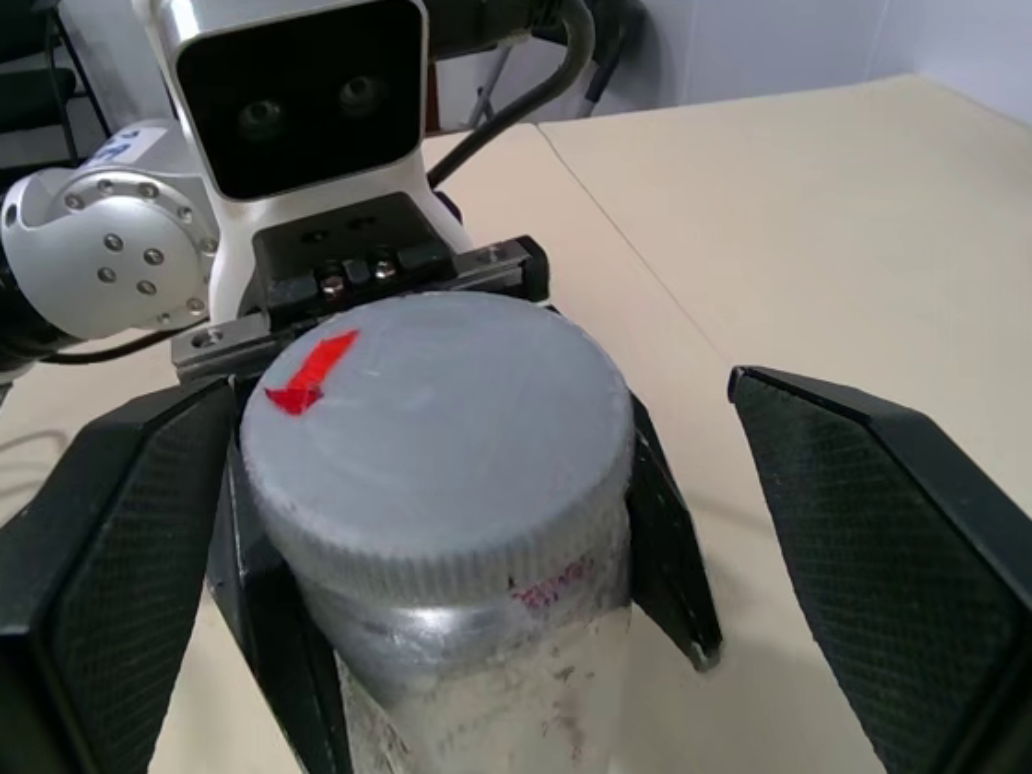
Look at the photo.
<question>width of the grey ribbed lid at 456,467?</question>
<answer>1.7 inches</answer>
